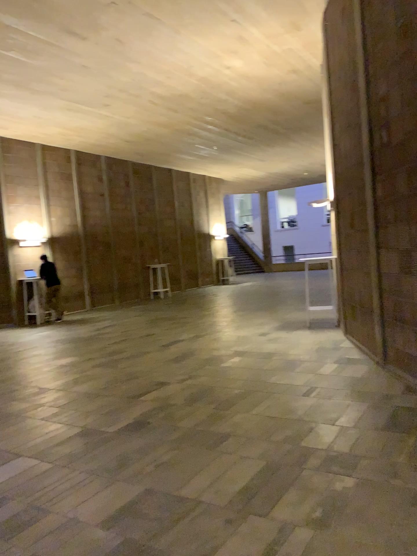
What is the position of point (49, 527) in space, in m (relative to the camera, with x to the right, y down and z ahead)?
(-0.86, 1.40, 2.53)

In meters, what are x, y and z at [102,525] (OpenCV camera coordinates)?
(-0.57, 1.38, 2.52)

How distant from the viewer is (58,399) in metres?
4.81

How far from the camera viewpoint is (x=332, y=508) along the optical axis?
2494 millimetres

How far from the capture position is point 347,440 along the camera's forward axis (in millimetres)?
3301

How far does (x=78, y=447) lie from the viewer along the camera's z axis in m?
3.58

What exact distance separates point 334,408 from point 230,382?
1.32 metres

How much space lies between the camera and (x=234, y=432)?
3635mm

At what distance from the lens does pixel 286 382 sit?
15.8 feet

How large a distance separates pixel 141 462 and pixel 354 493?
144 centimetres

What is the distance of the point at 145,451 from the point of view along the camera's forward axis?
11.2ft

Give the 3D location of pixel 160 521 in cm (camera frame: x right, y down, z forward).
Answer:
(-25, 135, 251)

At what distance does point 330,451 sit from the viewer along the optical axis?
124 inches

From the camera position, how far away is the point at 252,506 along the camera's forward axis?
8.46 ft
